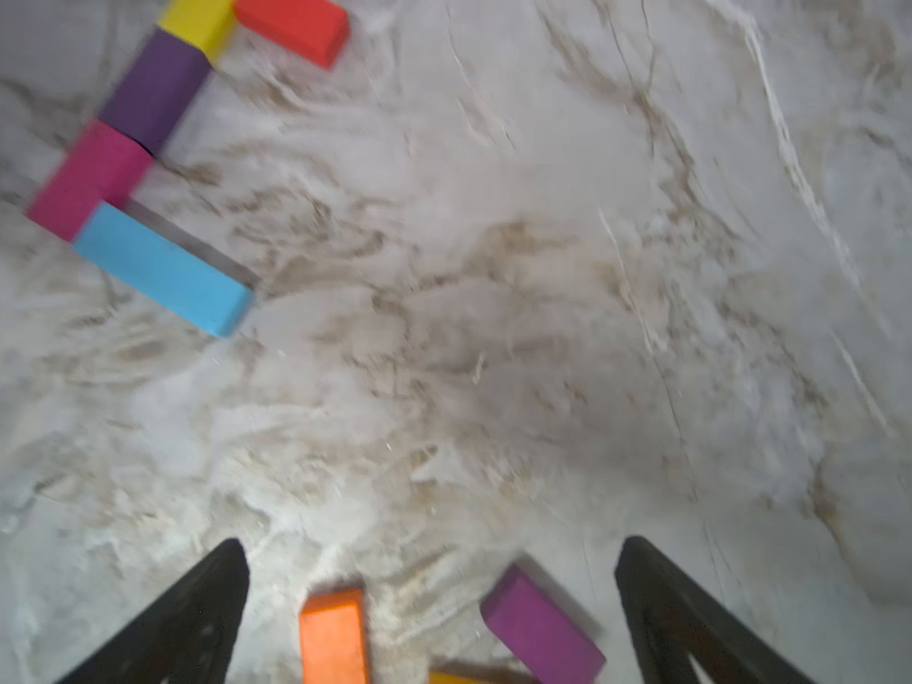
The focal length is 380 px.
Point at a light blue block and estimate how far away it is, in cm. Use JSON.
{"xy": [118, 243], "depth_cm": 19.9}
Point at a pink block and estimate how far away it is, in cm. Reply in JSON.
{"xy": [106, 165], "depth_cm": 20.4}
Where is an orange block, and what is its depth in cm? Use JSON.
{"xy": [330, 621], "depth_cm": 18.3}
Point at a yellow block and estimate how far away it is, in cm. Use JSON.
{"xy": [198, 24], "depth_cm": 21.8}
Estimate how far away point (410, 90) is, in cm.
23.7
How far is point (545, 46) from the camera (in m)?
0.25
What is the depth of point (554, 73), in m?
0.25
